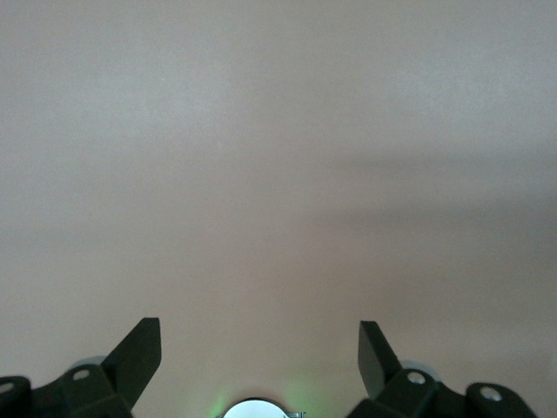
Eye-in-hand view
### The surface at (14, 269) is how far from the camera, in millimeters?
620 millimeters

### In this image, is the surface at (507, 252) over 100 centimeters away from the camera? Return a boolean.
false

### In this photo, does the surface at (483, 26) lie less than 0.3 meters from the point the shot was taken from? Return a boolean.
false

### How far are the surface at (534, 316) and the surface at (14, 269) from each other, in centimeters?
99.1 centimeters

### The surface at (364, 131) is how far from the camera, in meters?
0.571 meters

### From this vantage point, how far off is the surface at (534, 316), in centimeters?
64.8 centimeters

